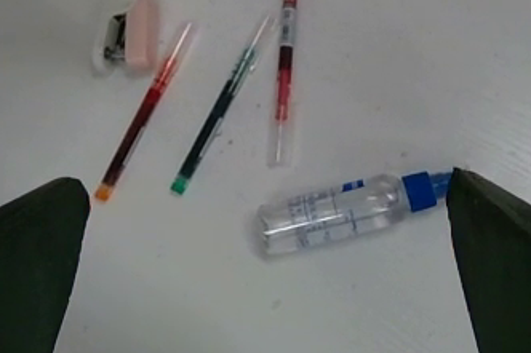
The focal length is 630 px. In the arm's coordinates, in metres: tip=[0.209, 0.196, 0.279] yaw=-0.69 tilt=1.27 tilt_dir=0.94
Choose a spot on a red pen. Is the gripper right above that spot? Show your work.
Red pen: pixel (290, 7)
Where the gripper would land: (366, 296)
Offset right in the image ~ -0.041 m
Offset up in the image ~ 0.198 m
Image right, in the arm's axes = (cos(yaw), sin(yaw)) = (cos(-0.69), sin(-0.69)) = (0.771, -0.637)
Image up, in the arm's axes = (-sin(yaw), cos(yaw)) = (0.637, 0.771)
Move = offset right * image right + offset up * image up = -0.041 * (0.771, -0.637) + 0.198 * (0.637, 0.771) = (0.095, 0.179) m
New position = tip + move = (0.209, 0.196) + (0.095, 0.179) = (0.304, 0.375) m
Length of the move = sqrt(0.095**2 + 0.179**2) = 0.203 m
Lined up (within 0.02 m)? 0.203 >= 0.02, so no
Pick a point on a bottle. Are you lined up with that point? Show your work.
Bottle: pixel (365, 206)
Where the gripper would land: (366, 296)
Offset right in the image ~ 0.005 m
Offset up in the image ~ 0.048 m
Image right, in the arm's axes = (cos(yaw), sin(yaw)) = (cos(-0.69), sin(-0.69)) = (0.771, -0.637)
Image up, in the arm's axes = (-sin(yaw), cos(yaw)) = (0.637, 0.771)
Move = offset right * image right + offset up * image up = 0.005 * (0.771, -0.637) + 0.048 * (0.637, 0.771) = (0.034, 0.034) m
New position = tip + move = (0.209, 0.196) + (0.034, 0.034) = (0.243, 0.230) m
Length of the move = sqrt(0.034**2 + 0.034**2) = 0.048 m
Lined up (within 0.02 m)? 0.048 >= 0.02, so no
